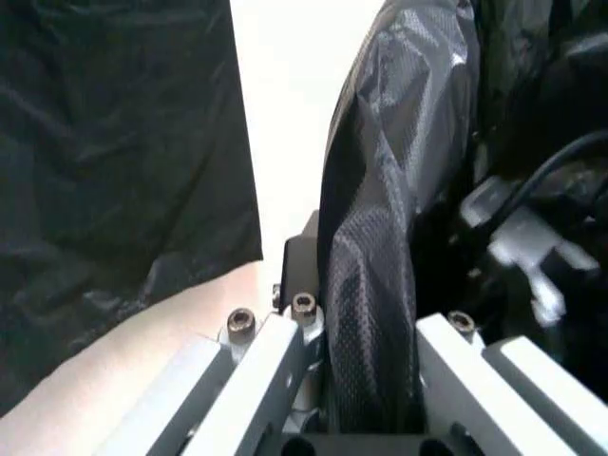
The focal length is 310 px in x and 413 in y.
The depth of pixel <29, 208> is 0.25 m.
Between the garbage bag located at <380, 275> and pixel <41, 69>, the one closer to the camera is the garbage bag located at <380, 275>.
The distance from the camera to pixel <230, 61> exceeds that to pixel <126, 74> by 0.05 m.
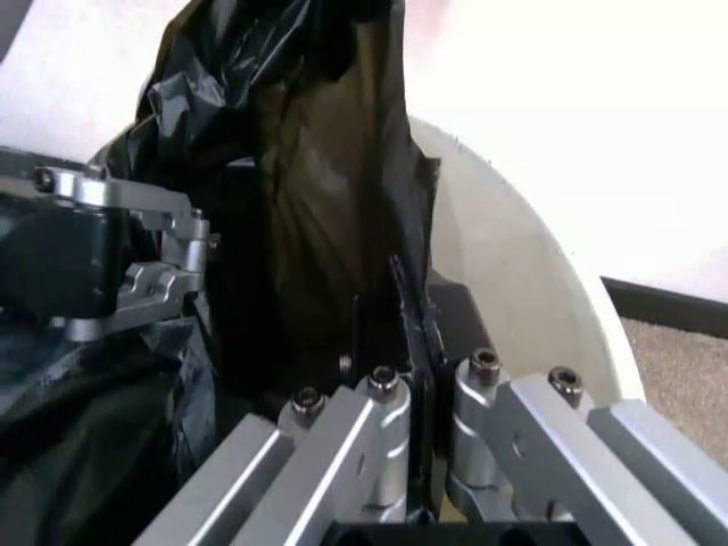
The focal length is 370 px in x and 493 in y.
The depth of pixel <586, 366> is 0.20 m.
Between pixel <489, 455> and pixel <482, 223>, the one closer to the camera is pixel <489, 455>.
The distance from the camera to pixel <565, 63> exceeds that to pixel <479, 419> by 0.25 m.
